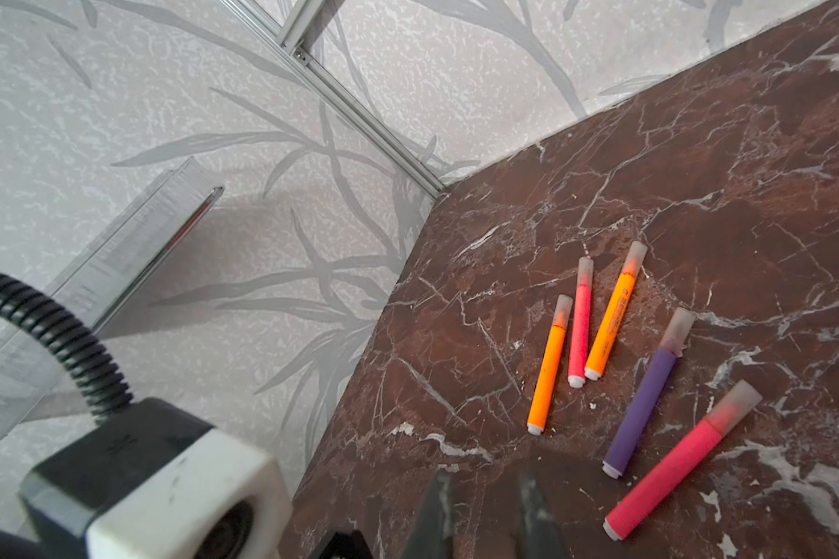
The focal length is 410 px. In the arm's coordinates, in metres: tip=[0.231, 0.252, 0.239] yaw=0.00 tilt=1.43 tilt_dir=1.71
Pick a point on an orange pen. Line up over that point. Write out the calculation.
Orange pen: at (551, 360)
Going straight down, the gripper lands at: (473, 489)
Error right in the image ≈ -0.096 m (measured in the arm's xy plane; from this camera angle, the point appears right of the landing spot)
Error up in the image ≈ 0.207 m
Image right, in the arm's axes = (cos(yaw), sin(yaw)) = (cos(0.00), sin(0.00)) = (1.000, 0.000)
Image up, in the arm's axes = (-sin(yaw), cos(yaw)) = (0.000, 1.000)
Move = error right × image right + error up × image up = -0.096 × (1.000, 0.000) + 0.207 × (0.000, 1.000) = (-0.096, 0.207) m
Target = tip + move = (0.231, 0.252) + (-0.096, 0.207) = (0.135, 0.459) m
Distance to move = √((-0.096)² + 0.207²) = 0.228 m
Already lined up (within 0.02 m)? 0.228 ≥ 0.02, so no
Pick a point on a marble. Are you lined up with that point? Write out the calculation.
Marble: at (836, 177)
Going straight down, the gripper lands at: (473, 489)
Error right in the image ≈ 0.169 m
Error up in the image ≈ 0.235 m
Image right, in the arm's axes = (cos(yaw), sin(yaw)) = (cos(0.00), sin(0.00)) = (1.000, 0.000)
Image up, in the arm's axes = (-sin(yaw), cos(yaw)) = (0.000, 1.000)
Move = error right × image right + error up × image up = 0.169 × (1.000, 0.000) + 0.235 × (0.000, 1.000) = (0.169, 0.235) m
Target = tip + move = (0.231, 0.252) + (0.169, 0.235) = (0.400, 0.487) m
Distance to move = √(0.169² + 0.235²) = 0.289 m
Lined up (within 0.02 m)? 0.289 ≥ 0.02, so no
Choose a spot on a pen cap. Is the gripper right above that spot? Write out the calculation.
Pen cap: at (740, 400)
Going straight down, the gripper lands at: (473, 489)
Error right in the image ≈ 0.034 m
Error up in the image ≈ 0.110 m
Image right, in the arm's axes = (cos(yaw), sin(yaw)) = (cos(0.00), sin(0.00)) = (1.000, 0.000)
Image up, in the arm's axes = (-sin(yaw), cos(yaw)) = (0.000, 1.000)
Move = error right × image right + error up × image up = 0.034 × (1.000, 0.000) + 0.110 × (0.000, 1.000) = (0.034, 0.110) m
Target = tip + move = (0.231, 0.252) + (0.034, 0.110) = (0.265, 0.362) m
Distance to move = √(0.034² + 0.110²) = 0.115 m
Lined up (within 0.02 m)? 0.115 ≥ 0.02, so no
